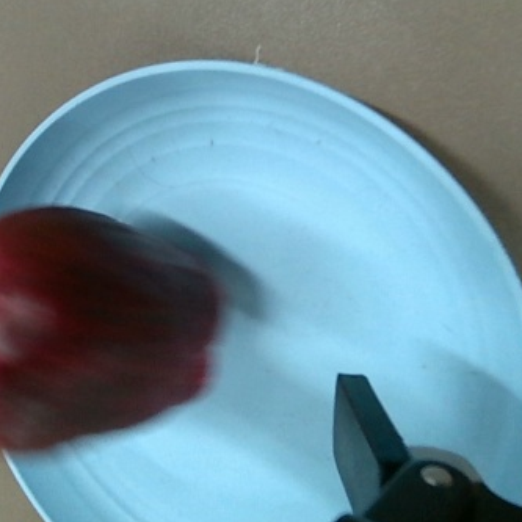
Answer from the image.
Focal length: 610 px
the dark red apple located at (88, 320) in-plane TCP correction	left 17 millimeters and up 26 millimeters
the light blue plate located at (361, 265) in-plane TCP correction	right 62 millimeters and up 33 millimeters
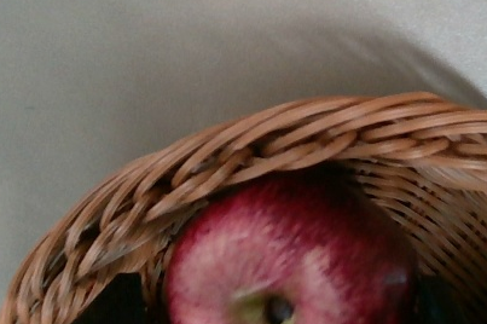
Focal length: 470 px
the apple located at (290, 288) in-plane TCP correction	right 6 millimeters and up 25 millimeters
